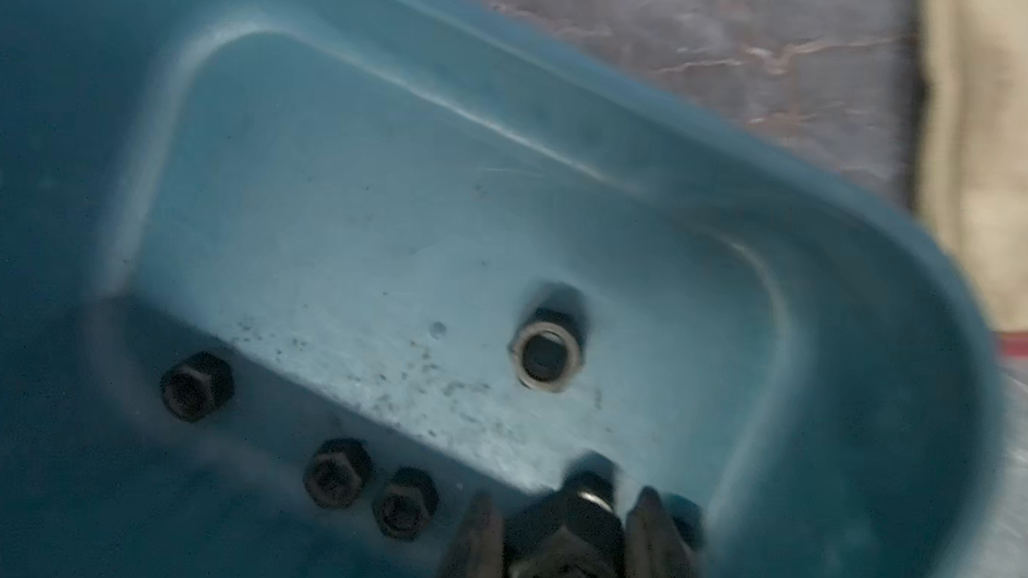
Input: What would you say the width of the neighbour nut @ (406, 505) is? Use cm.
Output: Looks like 1.7 centimetres.
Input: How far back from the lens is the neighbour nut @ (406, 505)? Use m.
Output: 0.163 metres or so.
